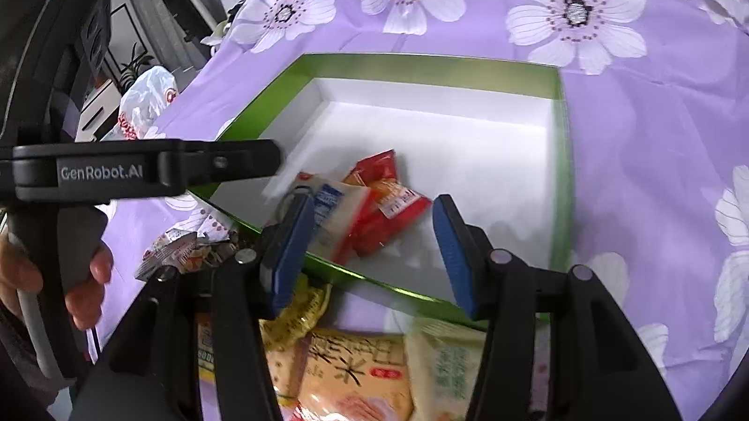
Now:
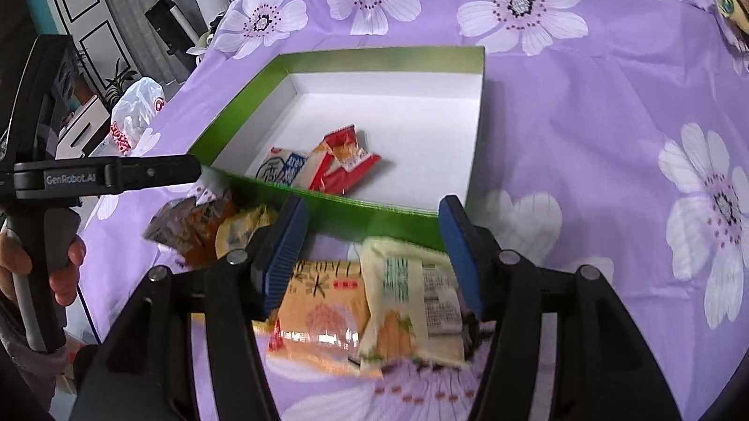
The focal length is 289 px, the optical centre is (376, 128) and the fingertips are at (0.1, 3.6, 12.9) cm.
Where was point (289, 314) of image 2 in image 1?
[314, 398]
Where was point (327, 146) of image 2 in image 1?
[359, 178]
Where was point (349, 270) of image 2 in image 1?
[391, 356]
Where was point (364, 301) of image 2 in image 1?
[408, 394]
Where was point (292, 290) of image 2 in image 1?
[318, 372]
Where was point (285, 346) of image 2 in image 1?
out of view
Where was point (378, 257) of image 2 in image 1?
[430, 347]
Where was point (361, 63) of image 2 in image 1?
[404, 72]
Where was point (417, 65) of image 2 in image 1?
[476, 81]
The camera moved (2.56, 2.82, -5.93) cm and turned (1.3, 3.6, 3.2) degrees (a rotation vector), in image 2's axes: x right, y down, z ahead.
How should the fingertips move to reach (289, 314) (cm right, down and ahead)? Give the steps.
Match in image 1: (314, 398)
Lens distortion: too large to triangulate
Depth by eye ~ 15.4 cm
Right of the camera ~ -5.7 cm
Down from the camera ~ 12.2 cm
Offset = (right, down, depth) - fingertips = (-5.7, 12.2, 15.4) - (0.1, 3.6, 12.9) = (-5.8, 8.6, 2.5) cm
Would closing now pinch that exact spot? no
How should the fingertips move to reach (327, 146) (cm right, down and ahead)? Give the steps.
Match in image 1: (359, 178)
Lens distortion: small
Without the rotation = (359, 178) rotated by (-1.3, -3.6, -3.2) degrees = (344, 186)
Disparity in y = 186 - 146 = 40 px
Pixels from centre = 186 - 128 = 58 px
Depth = (focal length * move down - pixels from centre * move ahead) / disparity = (289 * 2.82 - 58 * (-5.93)) / 40 = (814.98 - (-343.94)) / 40 = 1158.92 / 40 = 29.0 cm
Right of the camera = (x - centre x) * depth / focal length = (327 - 376) * 29.0 / 289 = -4.9 cm
Down from the camera = (y - centre y) * depth / focal length = (146 - 128) * 29.0 / 289 = 1.8 cm
Offset = (right, down, depth) - fingertips = (-4.9, 1.8, 29.0) - (0.1, 3.6, 12.9) = (-5.0, -1.8, 16.1) cm
Would closing now pinch that exact spot? no
